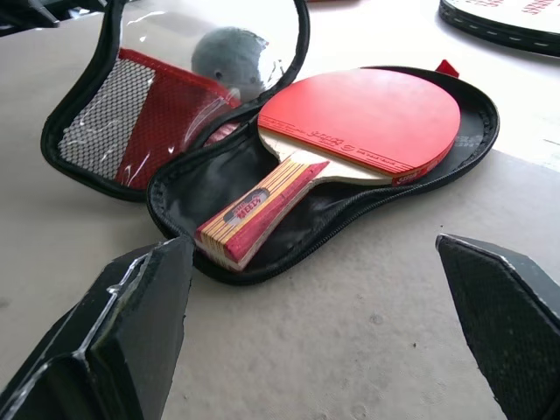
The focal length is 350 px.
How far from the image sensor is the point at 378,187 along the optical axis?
0.610 feet

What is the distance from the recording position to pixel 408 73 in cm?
26.3

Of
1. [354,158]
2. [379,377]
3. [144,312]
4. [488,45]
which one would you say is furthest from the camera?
[488,45]

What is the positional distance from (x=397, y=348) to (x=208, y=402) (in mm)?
76

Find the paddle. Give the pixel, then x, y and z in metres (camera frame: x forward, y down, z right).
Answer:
(367,113), at (0.222, -0.063, 0.060)

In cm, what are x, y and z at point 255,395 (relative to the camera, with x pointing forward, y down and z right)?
(13.0, 7.0, -0.7)

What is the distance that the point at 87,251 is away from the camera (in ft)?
0.609

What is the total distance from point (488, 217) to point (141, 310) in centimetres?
16.9

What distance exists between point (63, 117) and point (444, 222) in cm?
22.8

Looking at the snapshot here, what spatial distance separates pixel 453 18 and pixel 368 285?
1.137 ft

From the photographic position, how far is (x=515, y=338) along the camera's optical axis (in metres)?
0.067

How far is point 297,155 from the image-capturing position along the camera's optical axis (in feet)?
0.656

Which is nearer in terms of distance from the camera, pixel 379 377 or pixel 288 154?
pixel 379 377

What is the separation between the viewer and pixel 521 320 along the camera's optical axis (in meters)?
0.066

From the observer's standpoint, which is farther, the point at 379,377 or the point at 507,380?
the point at 379,377

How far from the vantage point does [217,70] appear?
25.7cm

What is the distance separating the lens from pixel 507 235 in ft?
0.526

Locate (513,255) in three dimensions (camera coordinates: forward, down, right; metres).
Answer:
(0.076, 0.010, 0.053)
